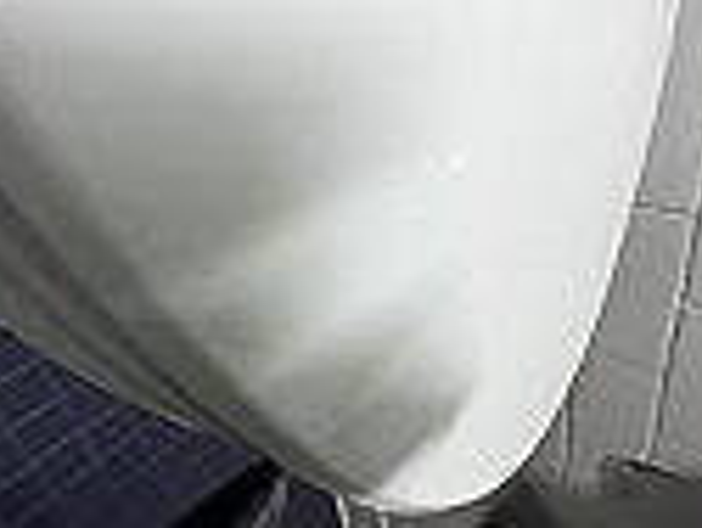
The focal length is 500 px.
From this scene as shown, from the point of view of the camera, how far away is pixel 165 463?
663 mm

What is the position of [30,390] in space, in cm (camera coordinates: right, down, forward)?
(-33.1, 13.1, 51.4)

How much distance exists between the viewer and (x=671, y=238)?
1.391 ft

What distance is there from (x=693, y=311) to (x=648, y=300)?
0.036 meters

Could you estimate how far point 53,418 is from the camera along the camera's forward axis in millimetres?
537

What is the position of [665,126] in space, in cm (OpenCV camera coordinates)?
(24.6, -10.8, 39.4)

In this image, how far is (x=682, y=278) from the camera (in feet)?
1.412

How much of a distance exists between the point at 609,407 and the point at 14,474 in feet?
2.062

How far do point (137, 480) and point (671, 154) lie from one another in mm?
681

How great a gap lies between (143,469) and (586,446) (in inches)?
21.43

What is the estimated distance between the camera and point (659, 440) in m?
0.507

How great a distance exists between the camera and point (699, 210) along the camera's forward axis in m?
0.403

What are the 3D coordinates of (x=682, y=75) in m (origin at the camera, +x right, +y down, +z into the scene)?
(0.246, -0.140, 0.374)

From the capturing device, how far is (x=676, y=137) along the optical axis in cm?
39.1

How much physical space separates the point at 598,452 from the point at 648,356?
0.150 metres

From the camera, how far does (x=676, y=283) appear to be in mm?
436

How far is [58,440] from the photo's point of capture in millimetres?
545
